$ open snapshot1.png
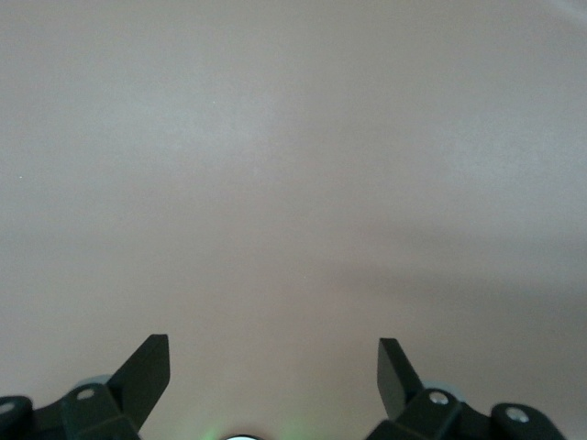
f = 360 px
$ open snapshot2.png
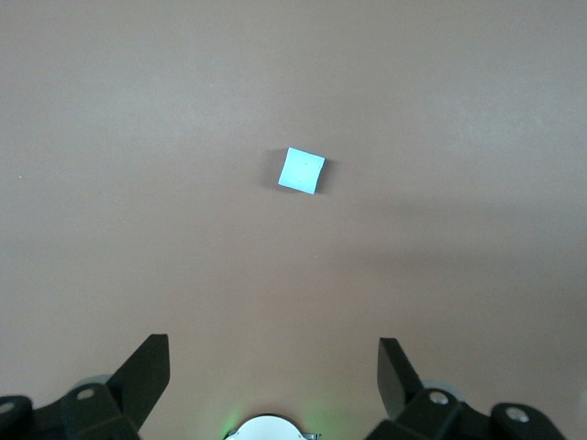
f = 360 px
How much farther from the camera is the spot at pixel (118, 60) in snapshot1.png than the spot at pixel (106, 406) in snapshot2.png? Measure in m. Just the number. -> 0.507
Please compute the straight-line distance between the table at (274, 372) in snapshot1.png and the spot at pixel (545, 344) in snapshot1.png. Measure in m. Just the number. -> 0.502
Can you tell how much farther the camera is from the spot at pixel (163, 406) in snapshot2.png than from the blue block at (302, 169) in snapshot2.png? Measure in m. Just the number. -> 0.151
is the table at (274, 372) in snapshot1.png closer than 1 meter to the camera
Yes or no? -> Yes
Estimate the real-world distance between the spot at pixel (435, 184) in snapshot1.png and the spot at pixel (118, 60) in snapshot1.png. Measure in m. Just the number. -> 0.591
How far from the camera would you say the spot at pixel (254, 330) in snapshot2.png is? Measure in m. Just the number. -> 0.679
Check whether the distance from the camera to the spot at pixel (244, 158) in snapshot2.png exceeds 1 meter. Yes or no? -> No
